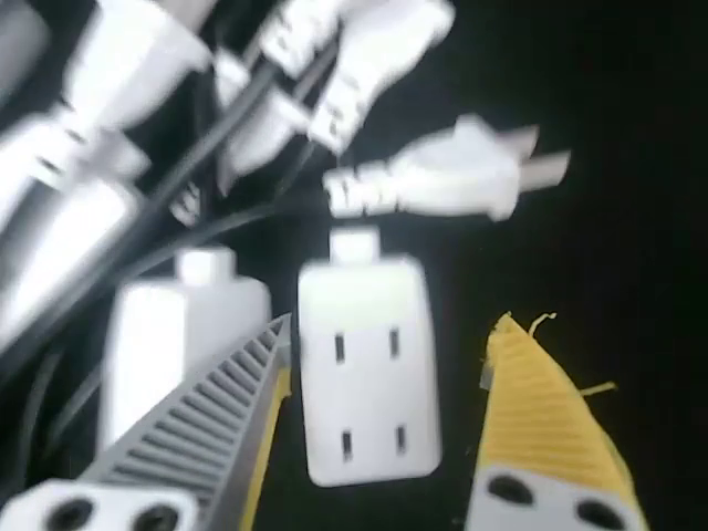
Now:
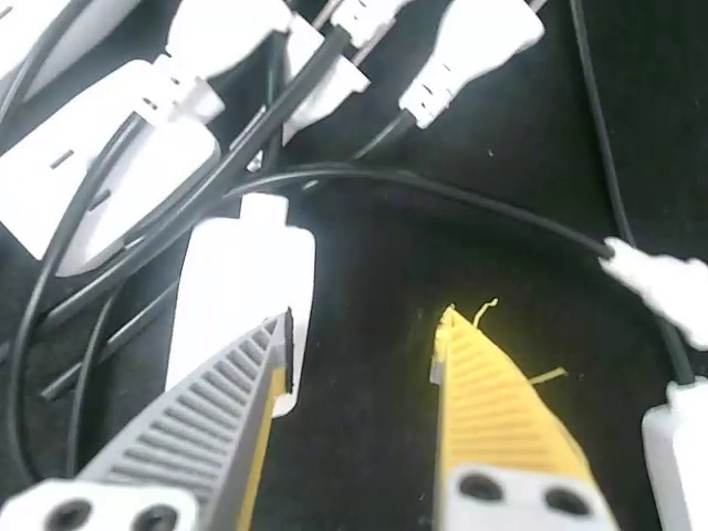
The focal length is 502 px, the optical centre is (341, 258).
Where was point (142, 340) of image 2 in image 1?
[95, 406]
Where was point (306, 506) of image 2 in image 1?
out of view
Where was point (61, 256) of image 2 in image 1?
out of view
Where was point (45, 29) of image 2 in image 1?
out of view
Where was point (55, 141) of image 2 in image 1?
out of view
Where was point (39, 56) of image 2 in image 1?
out of view
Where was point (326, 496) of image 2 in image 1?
out of view
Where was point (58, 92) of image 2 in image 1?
out of view
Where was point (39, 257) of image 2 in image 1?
out of view
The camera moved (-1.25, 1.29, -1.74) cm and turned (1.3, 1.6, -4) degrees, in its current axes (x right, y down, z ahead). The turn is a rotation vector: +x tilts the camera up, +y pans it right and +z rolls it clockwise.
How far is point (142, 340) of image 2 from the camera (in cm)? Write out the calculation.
Same point in image 1: (95, 406)
Lens distortion: small
With the camera's turn undone = (95, 406) rotated by (-1.3, -1.6, 4) degrees = (65, 402)
Parallax in x = 65 - 142 = -77 px
Pixels from centre = 65 - 341 = -276 px
Depth = (focal length * move right - pixels from centre * move ahead) / parallax = (502 * (-1.25) - (-276) * (-1.74)) / (-77) = (-627.5 - 480.24) / (-77) = -1107.74 / (-77) = 14.4 cm
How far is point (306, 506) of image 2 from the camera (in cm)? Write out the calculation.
Same point in image 1: out of view, so can't triangulate
Estimated depth: about 15.8 cm
